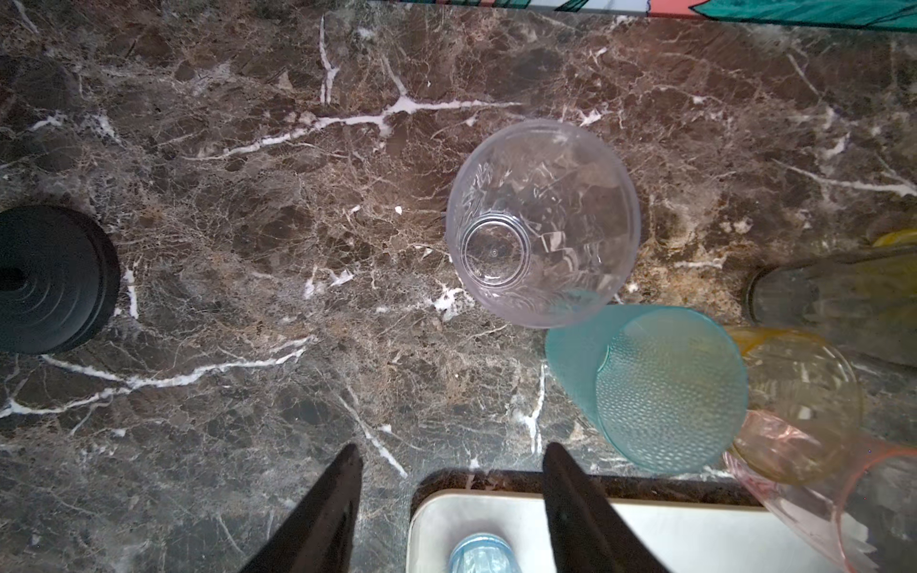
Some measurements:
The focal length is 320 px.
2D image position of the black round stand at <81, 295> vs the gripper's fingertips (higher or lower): higher
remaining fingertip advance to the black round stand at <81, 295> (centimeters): 16
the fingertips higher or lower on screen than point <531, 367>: lower
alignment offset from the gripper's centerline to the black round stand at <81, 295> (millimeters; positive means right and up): -291, -38
